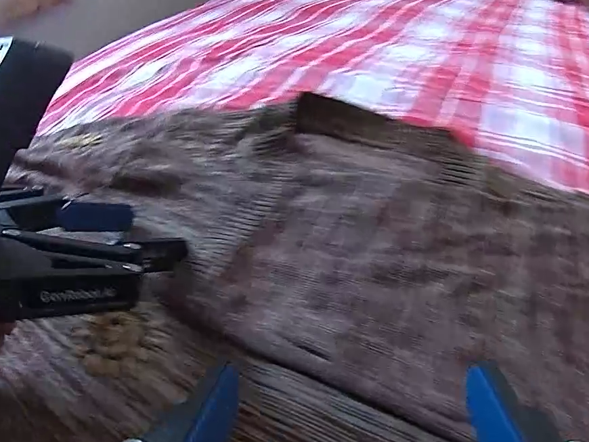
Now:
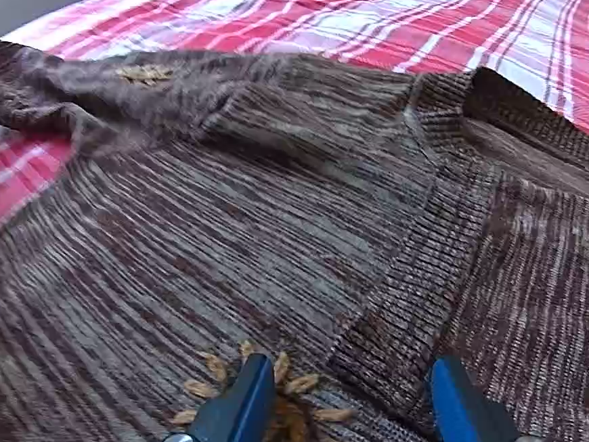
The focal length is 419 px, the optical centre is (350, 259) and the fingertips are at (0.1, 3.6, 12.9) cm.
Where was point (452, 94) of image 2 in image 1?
[283, 117]
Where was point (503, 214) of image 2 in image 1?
[290, 197]
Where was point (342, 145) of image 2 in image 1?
[192, 172]
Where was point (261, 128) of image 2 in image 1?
[142, 170]
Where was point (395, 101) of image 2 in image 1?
[241, 132]
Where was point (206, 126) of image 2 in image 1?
[112, 174]
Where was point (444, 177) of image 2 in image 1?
[254, 180]
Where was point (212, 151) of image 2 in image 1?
[116, 190]
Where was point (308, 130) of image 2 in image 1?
[171, 166]
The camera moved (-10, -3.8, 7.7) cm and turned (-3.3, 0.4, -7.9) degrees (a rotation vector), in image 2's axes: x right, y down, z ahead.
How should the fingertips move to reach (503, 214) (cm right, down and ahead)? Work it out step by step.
Match in image 1: (290, 197)
Lens distortion: small
Corrected for the turn = (290, 197) rotated by (3.3, -0.4, 7.9) degrees = (297, 164)
Shift in x = 297 − 503 = -206 px
Pixels from centre = 297 − 350 = -53 px
Depth = (focal length × move right − pixels from centre × move ahead) ÷ shift = (419 × (-10) − (-53) × 7.7) ÷ (-206) = (-4190 − (-408.1)) ÷ (-206) = -3781.9 ÷ (-206) = 18.4 cm
Right of the camera ≈ 7.0 cm
Down from the camera ≈ -2.0 cm
Offset = (right, down, depth) − fingertips = (7.0, -2.0, 18.4) − (0.1, 3.6, 12.9) = (6.9, -5.6, 5.5) cm
Between the fingers? no
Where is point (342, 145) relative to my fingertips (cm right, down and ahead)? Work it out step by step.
Match in image 1: (192, 172)
Lens distortion: too large to triangulate
Depth ≈ 19.2 cm
Right of the camera = (x − centre x) × depth ÷ focal length = (342 − 350) × 19.2 ÷ 419 = -0.4 cm
Down from the camera = (y − centre y) × depth ÷ focal length = (145 − 259) × 19.2 ÷ 419 = -5.2 cm
Offset = (right, down, depth) − fingertips = (-0.4, -5.2, 19.2) − (0.1, 3.6, 12.9) = (-0.5, -8.8, 6.3) cm
Between the fingers? no
